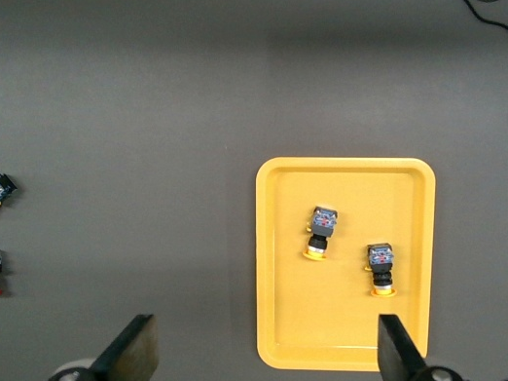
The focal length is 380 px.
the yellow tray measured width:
0.264 meters
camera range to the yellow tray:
0.614 meters
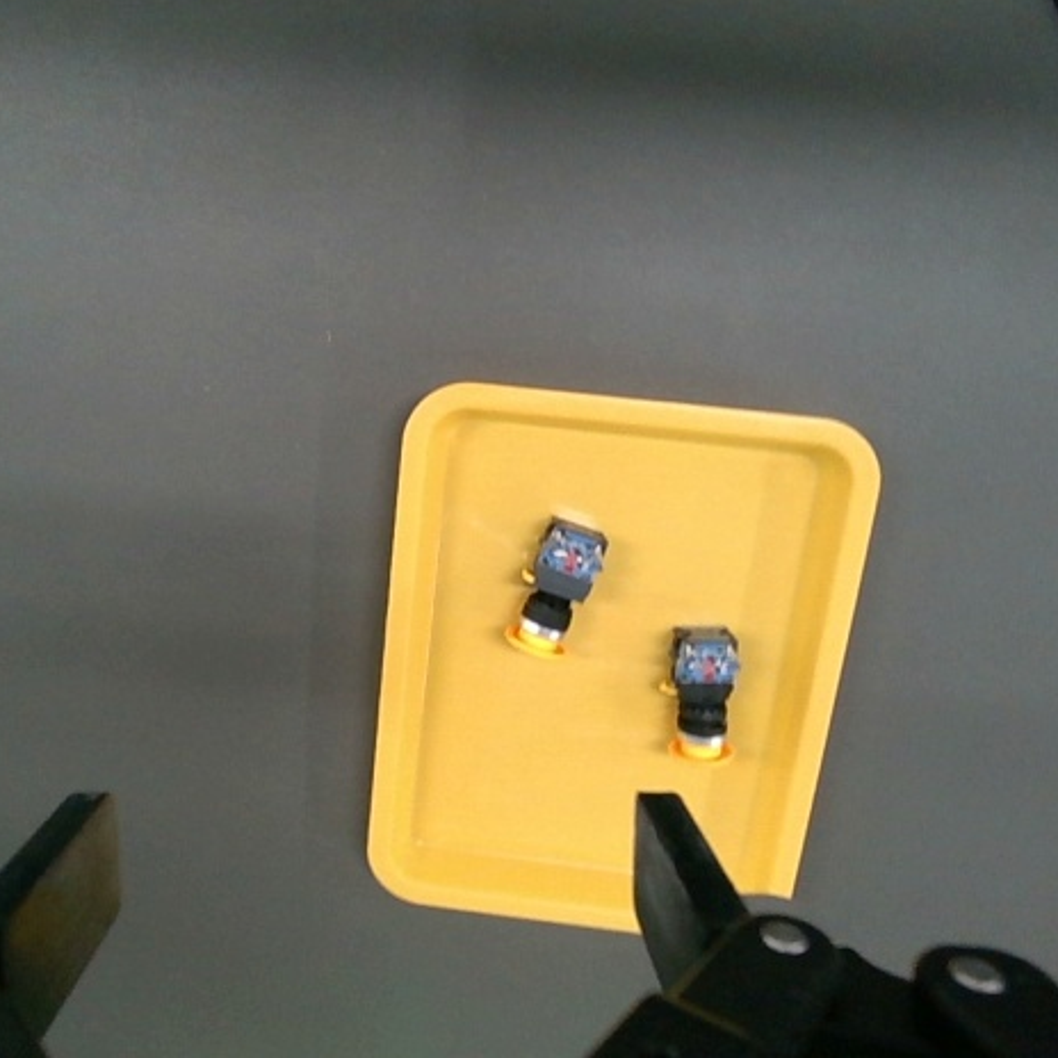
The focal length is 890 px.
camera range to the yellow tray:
0.572 meters
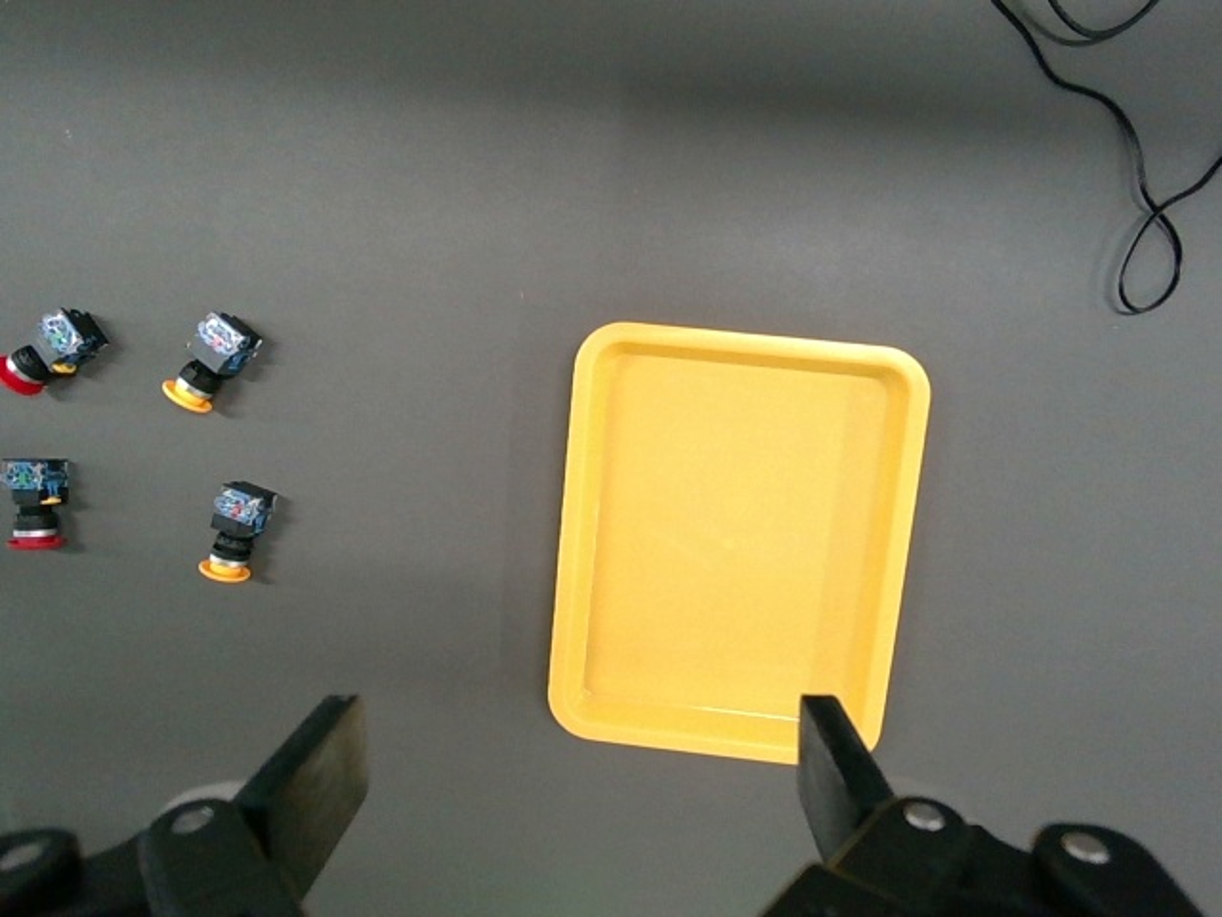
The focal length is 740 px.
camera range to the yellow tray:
0.588 meters
